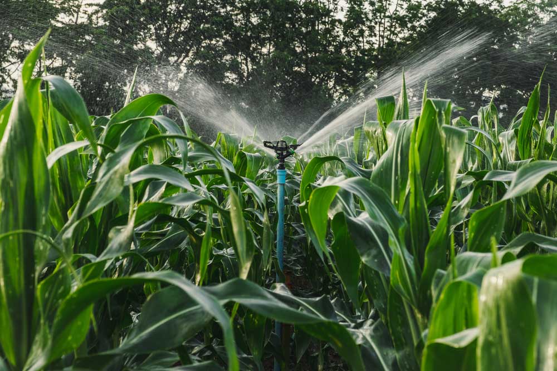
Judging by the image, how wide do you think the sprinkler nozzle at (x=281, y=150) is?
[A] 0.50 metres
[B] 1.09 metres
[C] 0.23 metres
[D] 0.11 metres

[D] 0.11 metres

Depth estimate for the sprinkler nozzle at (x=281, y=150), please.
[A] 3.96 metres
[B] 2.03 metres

[B] 2.03 metres

